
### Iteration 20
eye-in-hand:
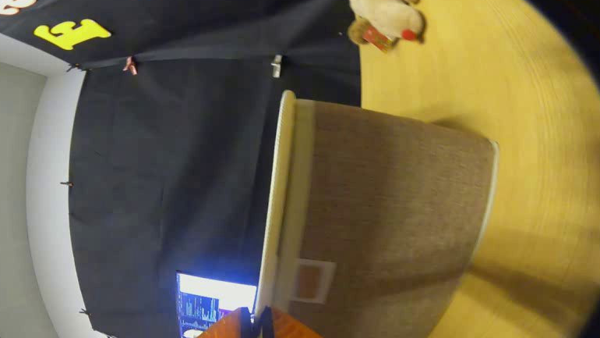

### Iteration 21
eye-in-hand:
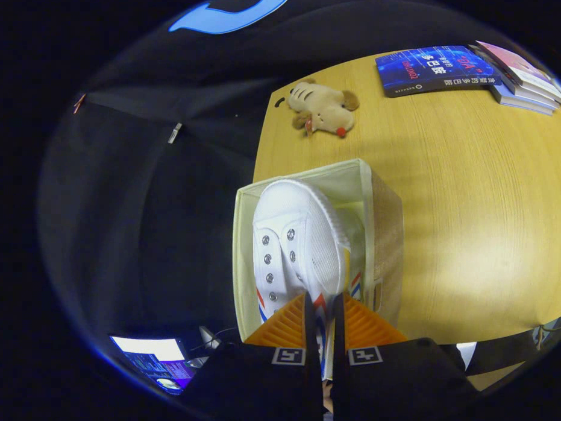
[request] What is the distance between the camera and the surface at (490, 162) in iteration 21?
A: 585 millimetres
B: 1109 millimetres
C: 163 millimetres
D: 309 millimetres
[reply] C

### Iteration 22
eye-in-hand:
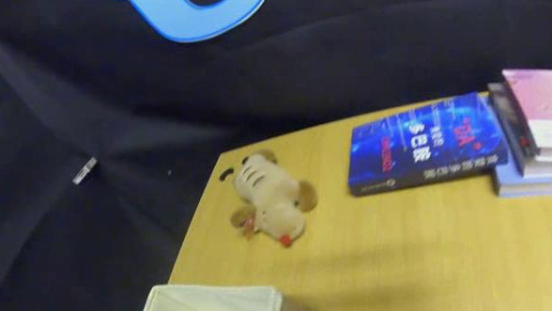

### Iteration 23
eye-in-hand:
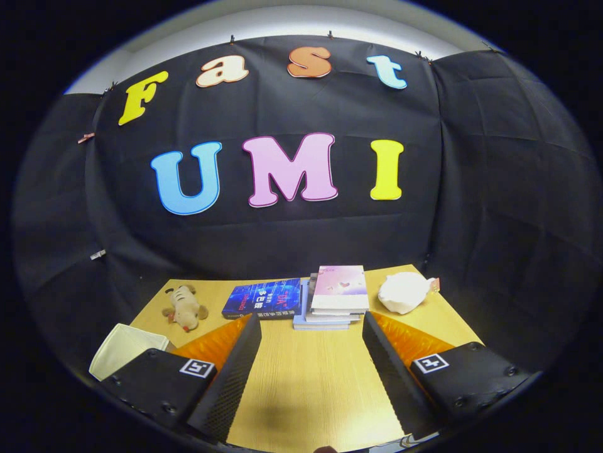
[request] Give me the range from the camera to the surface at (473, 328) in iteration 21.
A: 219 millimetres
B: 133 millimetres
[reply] B
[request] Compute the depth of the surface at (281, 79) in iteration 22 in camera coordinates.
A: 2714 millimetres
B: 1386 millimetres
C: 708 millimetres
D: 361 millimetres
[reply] C
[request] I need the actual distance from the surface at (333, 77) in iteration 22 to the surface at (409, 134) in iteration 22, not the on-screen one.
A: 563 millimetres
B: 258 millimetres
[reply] B
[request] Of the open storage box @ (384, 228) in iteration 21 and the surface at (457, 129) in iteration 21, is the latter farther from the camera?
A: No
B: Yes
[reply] B
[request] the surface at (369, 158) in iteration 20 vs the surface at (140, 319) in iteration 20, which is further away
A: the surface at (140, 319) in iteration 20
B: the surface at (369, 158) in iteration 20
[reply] A
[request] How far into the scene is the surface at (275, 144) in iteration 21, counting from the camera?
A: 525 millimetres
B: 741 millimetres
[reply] A
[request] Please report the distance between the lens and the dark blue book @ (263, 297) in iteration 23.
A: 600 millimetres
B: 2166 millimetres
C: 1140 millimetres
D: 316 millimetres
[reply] A
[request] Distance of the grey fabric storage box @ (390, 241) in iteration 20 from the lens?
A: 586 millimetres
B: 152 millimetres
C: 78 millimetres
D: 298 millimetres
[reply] B
